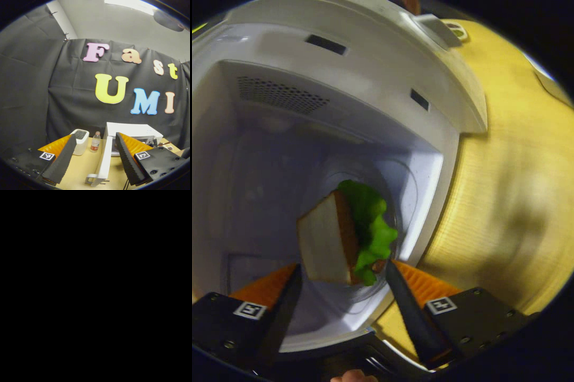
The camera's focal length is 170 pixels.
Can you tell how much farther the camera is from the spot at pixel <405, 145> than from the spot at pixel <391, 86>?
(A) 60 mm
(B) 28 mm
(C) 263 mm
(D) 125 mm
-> (A) 60 mm
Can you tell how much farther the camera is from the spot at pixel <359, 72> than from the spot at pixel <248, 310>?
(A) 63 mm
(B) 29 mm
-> (B) 29 mm
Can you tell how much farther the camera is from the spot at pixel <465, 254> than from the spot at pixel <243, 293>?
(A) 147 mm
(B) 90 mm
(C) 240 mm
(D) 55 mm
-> (B) 90 mm
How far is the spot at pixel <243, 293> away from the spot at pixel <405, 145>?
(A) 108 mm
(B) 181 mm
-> (B) 181 mm
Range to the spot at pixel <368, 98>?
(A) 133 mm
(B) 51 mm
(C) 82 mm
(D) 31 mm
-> (C) 82 mm
